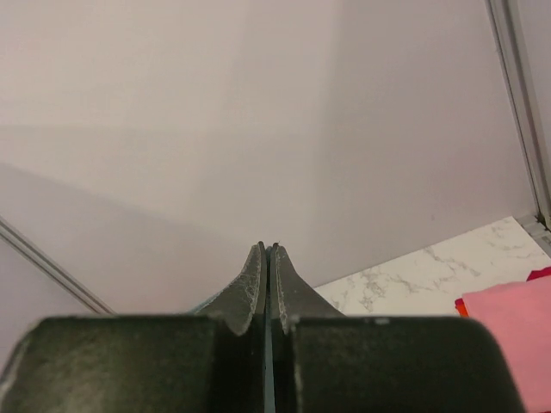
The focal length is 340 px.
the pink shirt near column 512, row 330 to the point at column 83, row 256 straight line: 100.1 centimetres.
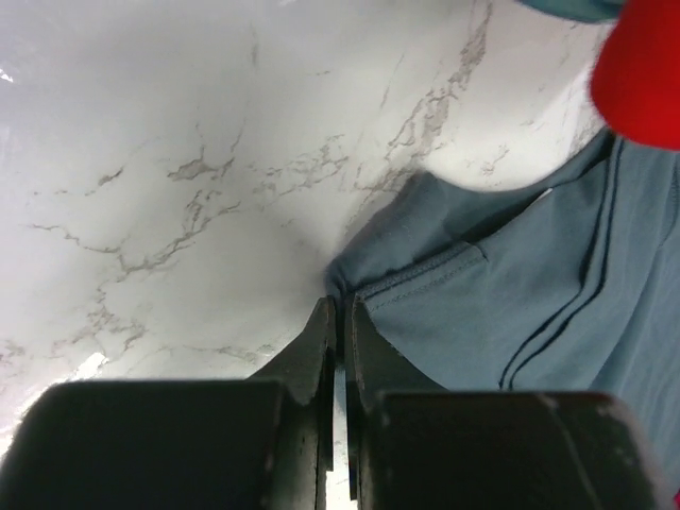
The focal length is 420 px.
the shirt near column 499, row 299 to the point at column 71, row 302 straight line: 18.1 centimetres.
